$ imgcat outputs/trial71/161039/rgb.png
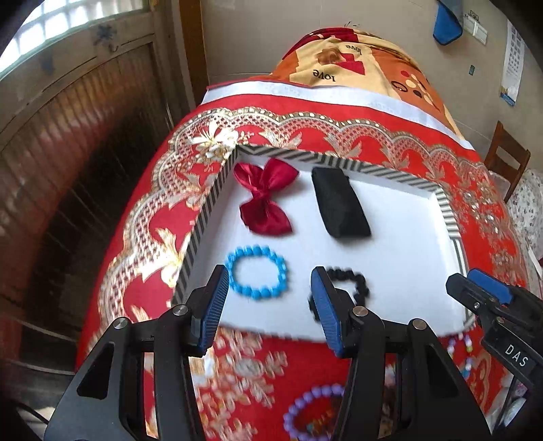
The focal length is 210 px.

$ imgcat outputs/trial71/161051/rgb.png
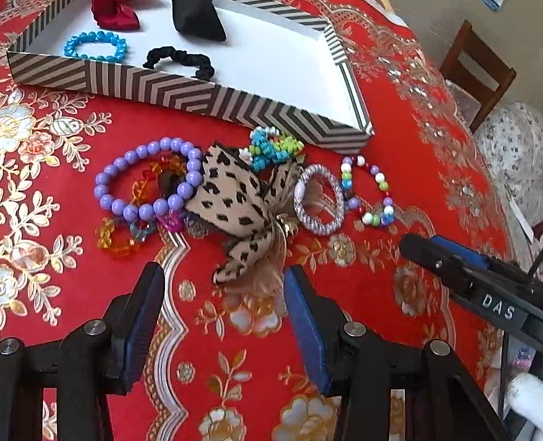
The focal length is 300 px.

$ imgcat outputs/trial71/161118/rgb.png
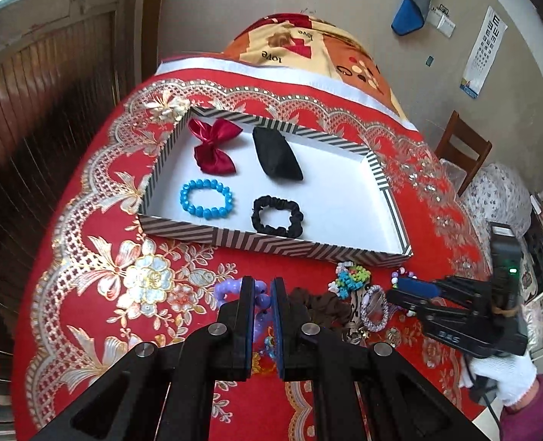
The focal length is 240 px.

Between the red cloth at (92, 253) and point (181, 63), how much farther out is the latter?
21.2 cm
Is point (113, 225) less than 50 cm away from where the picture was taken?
yes
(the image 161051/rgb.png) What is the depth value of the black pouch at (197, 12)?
25.5 cm
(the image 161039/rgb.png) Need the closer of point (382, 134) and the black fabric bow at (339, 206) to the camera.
the black fabric bow at (339, 206)
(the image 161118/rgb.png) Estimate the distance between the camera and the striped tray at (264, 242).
23.4 cm
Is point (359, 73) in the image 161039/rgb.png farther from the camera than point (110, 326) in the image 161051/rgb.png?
yes
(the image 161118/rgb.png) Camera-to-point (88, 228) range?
21.2 cm
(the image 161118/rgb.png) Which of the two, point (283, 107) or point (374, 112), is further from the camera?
point (374, 112)
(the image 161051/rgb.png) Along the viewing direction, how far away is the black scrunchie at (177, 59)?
24.5 cm
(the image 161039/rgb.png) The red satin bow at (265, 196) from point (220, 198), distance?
5.4 cm
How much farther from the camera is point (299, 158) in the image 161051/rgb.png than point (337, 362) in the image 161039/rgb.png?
8.5 cm
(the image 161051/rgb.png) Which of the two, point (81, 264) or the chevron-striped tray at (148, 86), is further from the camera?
the chevron-striped tray at (148, 86)
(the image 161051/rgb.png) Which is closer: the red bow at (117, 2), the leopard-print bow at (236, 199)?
the leopard-print bow
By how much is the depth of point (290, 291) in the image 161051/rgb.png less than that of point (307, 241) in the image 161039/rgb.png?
11.6 cm
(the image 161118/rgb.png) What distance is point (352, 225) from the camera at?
31.9 cm
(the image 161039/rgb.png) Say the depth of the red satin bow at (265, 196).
24.3 cm
